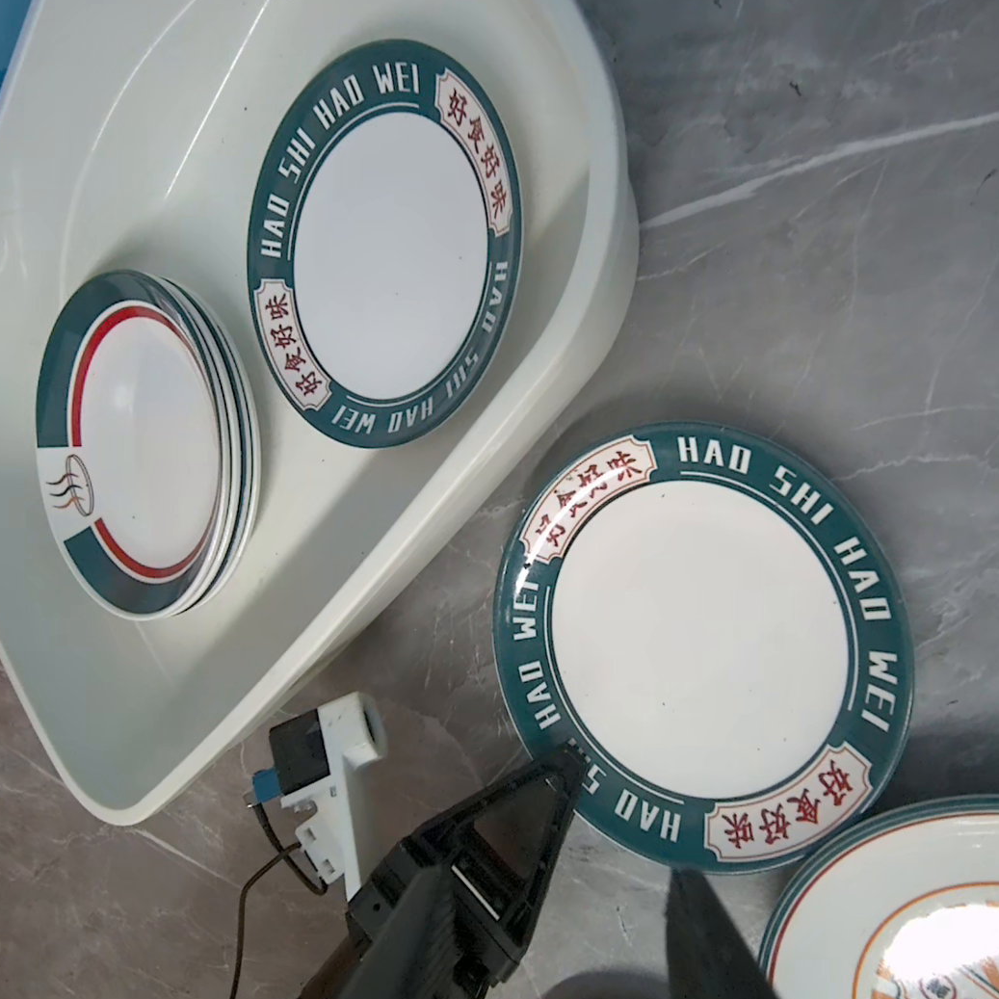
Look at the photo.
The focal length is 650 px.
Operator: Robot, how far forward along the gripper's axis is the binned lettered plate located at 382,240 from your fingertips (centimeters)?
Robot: Approx. 30 cm.
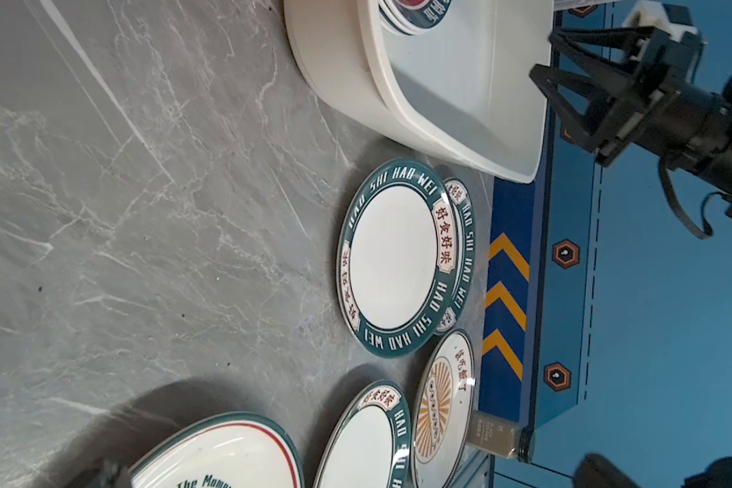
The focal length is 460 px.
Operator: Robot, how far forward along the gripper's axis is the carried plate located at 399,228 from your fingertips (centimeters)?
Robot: Approx. 34 cm.
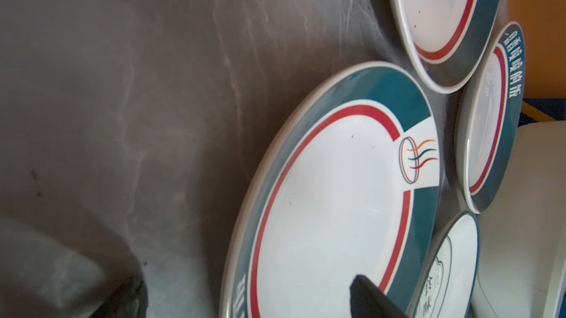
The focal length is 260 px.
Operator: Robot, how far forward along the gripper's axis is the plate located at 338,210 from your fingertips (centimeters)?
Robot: Approx. 7 cm.
